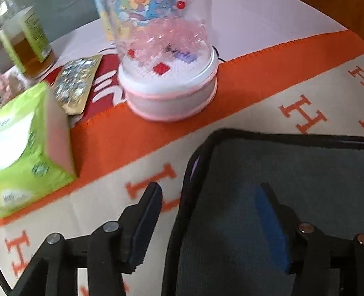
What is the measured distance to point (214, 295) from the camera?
0.116 m

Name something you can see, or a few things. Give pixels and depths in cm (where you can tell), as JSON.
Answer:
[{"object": "dark grey towel", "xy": [325, 177], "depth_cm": 15.2}, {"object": "green tissue pack", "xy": [17, 150]}]

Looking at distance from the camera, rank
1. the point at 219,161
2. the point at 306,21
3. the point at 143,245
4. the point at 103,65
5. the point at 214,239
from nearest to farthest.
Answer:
the point at 143,245
the point at 214,239
the point at 219,161
the point at 103,65
the point at 306,21

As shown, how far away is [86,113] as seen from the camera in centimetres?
22.5

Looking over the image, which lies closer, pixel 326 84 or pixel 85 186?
pixel 85 186

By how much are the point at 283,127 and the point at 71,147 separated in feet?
0.734

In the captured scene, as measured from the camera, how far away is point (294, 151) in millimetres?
166

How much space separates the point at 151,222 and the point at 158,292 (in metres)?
0.083

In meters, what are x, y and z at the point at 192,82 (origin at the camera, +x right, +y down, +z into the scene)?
(0.008, -0.058, 0.178)

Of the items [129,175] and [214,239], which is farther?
[129,175]

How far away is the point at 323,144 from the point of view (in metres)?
0.167

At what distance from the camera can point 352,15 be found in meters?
0.940

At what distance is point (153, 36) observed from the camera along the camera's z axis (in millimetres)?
148

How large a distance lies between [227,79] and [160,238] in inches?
7.27

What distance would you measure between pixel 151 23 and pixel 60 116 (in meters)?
0.137

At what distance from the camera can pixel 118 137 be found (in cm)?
20.3

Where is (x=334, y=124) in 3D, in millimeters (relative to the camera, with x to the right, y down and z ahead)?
(173, -26, 188)

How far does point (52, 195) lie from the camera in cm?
17.6
